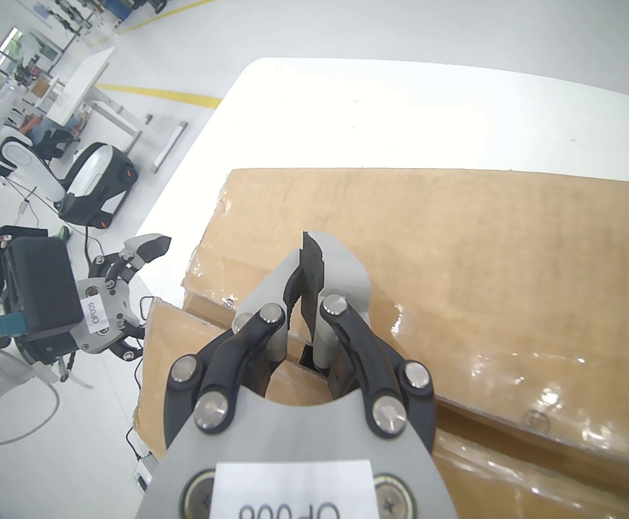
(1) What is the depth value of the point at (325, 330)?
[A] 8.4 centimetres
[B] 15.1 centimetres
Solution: [A]
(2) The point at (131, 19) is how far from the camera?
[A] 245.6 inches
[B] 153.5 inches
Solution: [B]
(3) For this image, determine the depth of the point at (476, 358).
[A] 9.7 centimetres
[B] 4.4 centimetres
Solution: [A]
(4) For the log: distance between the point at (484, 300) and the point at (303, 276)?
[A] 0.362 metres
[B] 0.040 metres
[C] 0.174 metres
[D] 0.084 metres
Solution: [D]
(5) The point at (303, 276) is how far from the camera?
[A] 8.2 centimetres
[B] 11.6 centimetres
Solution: [B]
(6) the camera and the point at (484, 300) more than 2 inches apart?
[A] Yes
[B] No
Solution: [A]
